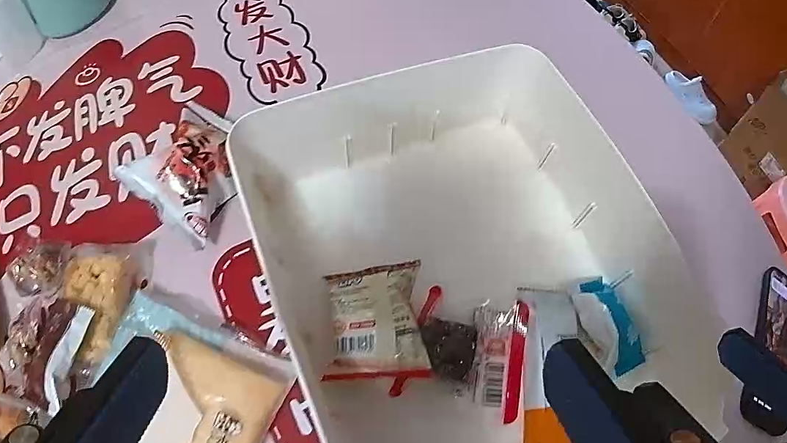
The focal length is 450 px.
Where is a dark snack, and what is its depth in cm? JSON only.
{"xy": [445, 347], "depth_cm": 27.9}
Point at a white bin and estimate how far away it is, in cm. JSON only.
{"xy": [508, 70], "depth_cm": 33.1}
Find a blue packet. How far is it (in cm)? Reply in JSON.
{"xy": [610, 323], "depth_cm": 26.9}
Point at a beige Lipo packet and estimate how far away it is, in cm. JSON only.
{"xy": [374, 320], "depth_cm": 28.1}
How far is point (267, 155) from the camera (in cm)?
31.6
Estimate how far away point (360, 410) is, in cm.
27.6
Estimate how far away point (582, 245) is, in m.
0.325
